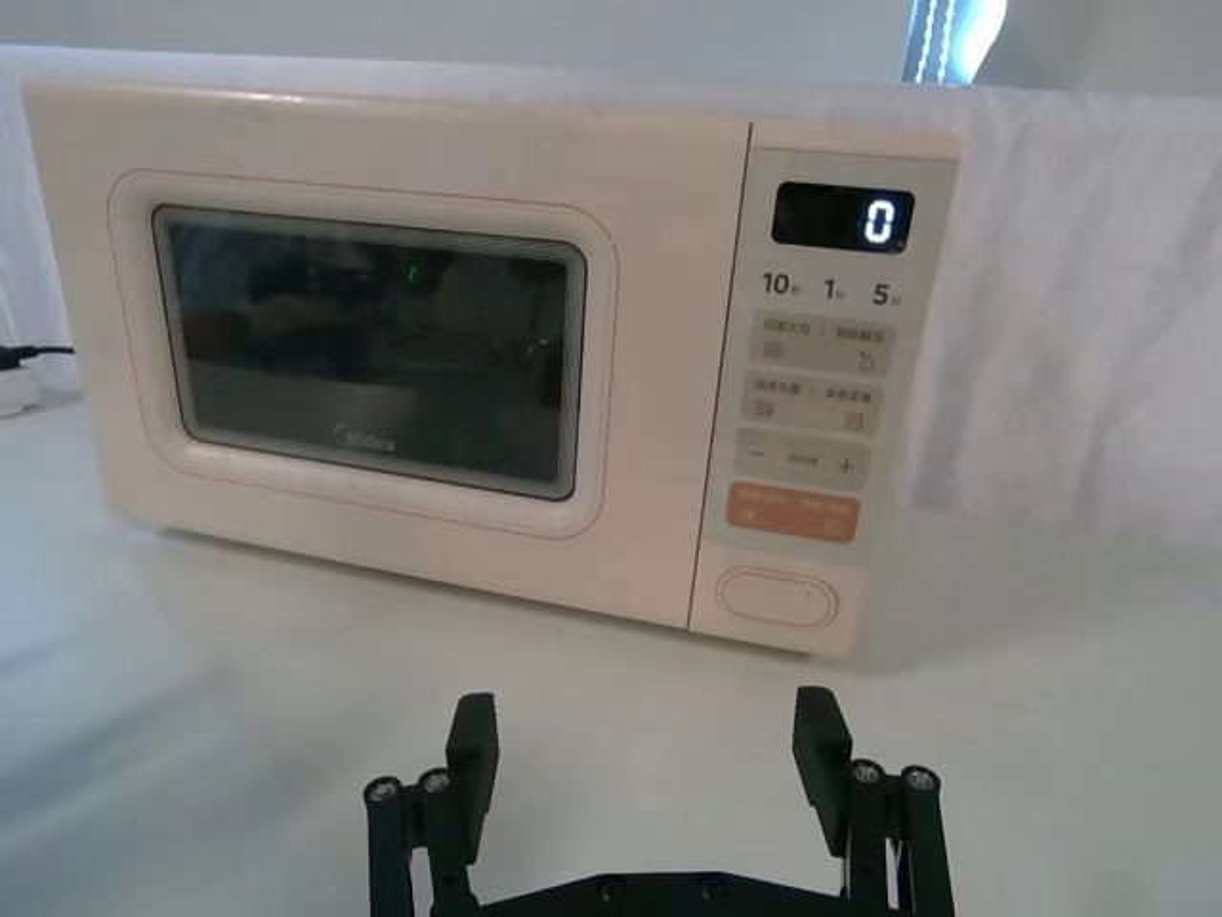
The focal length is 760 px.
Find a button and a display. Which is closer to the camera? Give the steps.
Button: at (770, 597), depth ≈ 36.5 cm
Display: at (816, 214), depth ≈ 29.8 cm
Comparison: 29.8 < 36.5
Closer to the camera: display
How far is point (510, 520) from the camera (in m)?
0.39
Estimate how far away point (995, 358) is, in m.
0.62
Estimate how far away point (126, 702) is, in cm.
32.6
